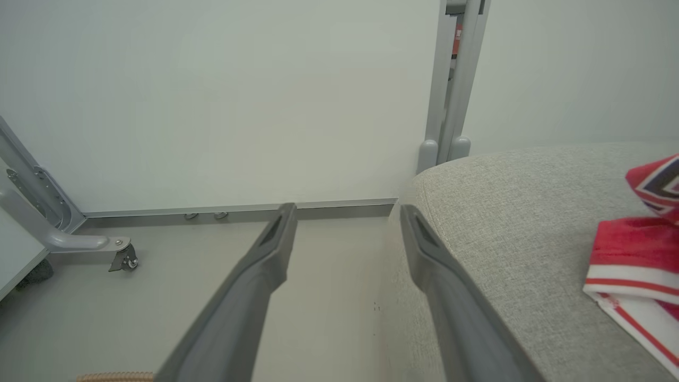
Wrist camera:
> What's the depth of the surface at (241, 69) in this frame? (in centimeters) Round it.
48 cm.
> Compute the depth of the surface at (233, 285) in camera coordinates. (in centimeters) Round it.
7 cm.
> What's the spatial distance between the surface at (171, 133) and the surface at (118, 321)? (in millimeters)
416 mm.
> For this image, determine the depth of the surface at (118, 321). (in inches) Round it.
21 in.
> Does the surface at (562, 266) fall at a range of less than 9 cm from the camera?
No.
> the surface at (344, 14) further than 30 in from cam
No.
